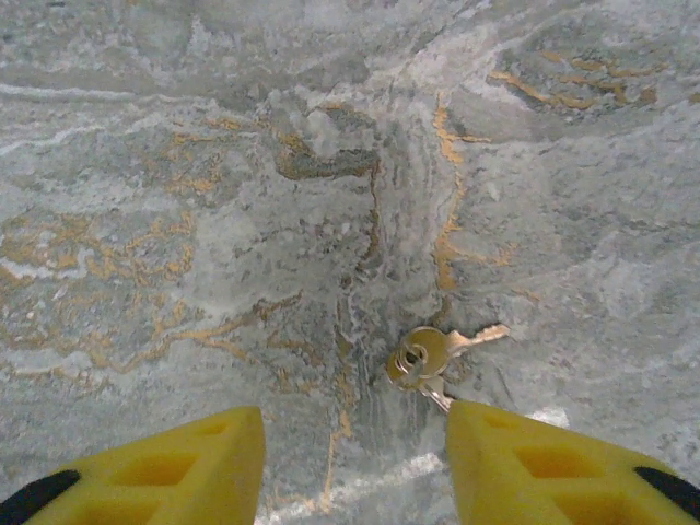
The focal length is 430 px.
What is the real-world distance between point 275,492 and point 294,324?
0.175 feet

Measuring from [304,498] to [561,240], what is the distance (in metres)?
0.103

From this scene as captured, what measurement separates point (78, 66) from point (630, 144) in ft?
0.443

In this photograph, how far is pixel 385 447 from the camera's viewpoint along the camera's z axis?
0.123 meters

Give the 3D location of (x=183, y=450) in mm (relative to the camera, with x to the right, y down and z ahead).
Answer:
(-29, 32, 72)

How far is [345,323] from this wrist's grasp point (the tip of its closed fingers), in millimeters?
29

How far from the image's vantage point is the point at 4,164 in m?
0.105

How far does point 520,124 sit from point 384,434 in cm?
9.1

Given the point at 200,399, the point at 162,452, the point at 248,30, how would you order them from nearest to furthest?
the point at 162,452
the point at 248,30
the point at 200,399

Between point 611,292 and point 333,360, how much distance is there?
3.03 inches

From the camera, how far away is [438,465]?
0.124 m

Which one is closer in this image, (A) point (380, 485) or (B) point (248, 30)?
(B) point (248, 30)

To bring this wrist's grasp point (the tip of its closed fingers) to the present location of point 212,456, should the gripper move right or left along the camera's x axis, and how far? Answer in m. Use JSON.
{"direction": "left", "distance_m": 0.024}

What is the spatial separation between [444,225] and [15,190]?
0.355 feet

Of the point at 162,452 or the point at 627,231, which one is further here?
the point at 627,231

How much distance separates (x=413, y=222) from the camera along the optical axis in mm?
109

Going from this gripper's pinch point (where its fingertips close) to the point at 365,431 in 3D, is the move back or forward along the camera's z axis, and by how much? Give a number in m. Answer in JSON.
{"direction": "forward", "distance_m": 0.028}

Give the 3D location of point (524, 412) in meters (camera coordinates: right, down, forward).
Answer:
(0.049, 0.043, 0.121)

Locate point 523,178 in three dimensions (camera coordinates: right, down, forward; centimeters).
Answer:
(4.3, -2.1, 10.7)

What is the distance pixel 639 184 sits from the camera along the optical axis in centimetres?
10.7

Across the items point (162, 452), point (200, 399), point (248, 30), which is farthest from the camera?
point (200, 399)

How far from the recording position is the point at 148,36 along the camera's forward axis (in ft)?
0.324

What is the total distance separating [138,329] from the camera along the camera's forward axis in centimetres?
11.4

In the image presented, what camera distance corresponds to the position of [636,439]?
4.83 inches

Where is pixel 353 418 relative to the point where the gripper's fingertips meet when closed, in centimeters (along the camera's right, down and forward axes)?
(0.0, 0.8, 2.7)

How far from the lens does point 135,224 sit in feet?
0.355

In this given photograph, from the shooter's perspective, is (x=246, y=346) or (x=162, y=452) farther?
(x=246, y=346)
